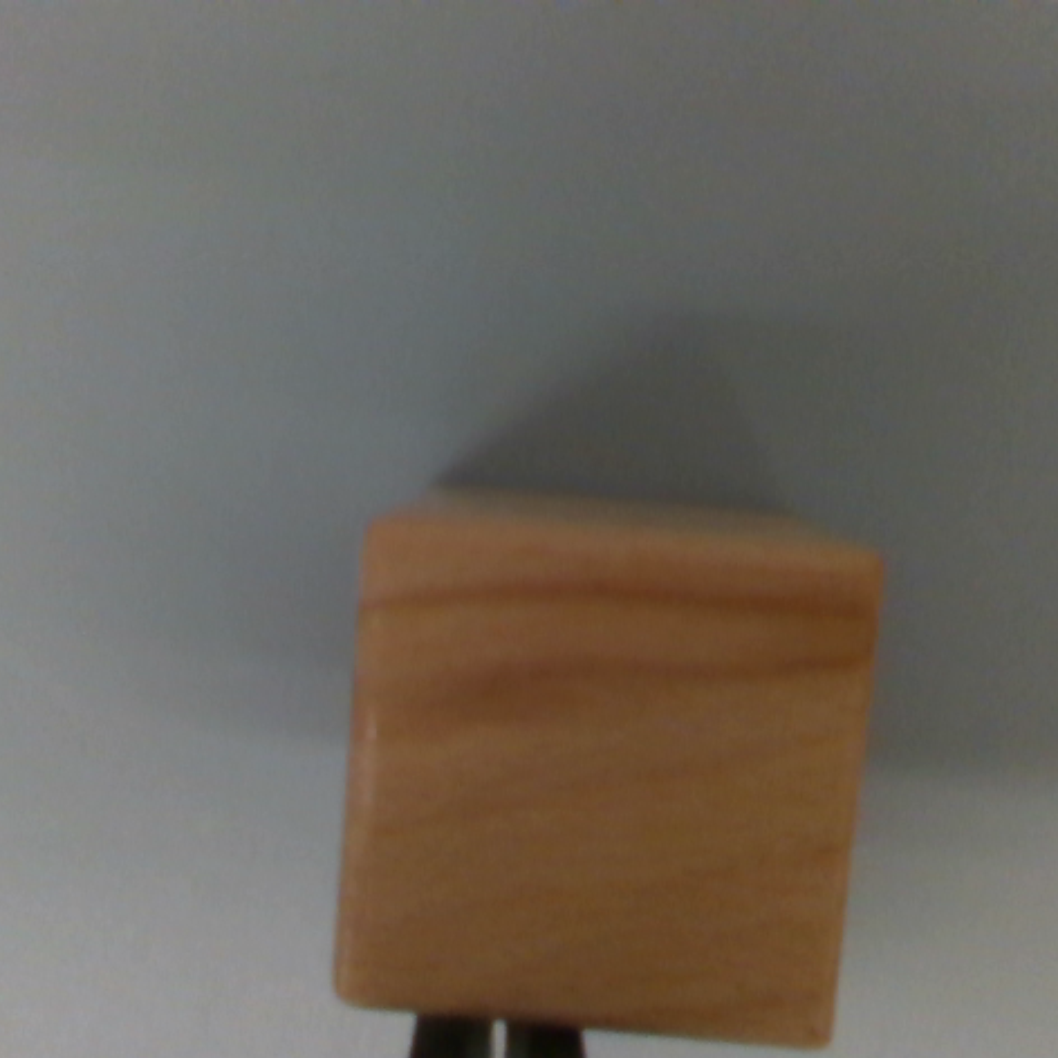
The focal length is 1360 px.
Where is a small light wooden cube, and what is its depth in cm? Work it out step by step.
Position in the image: (610, 695)
Edges: (352, 742), (856, 786)
Apparent span = sqrt((856 - 352)**2 + (786 - 742)**2) = 506 px
Real span ~ 4.2 cm
Distance from the camera = focal length * real span / apparent span = 1360 * 4.2 / 506 = 11.3 cm
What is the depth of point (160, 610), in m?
0.160
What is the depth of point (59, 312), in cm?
15.7
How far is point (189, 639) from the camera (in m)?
0.161
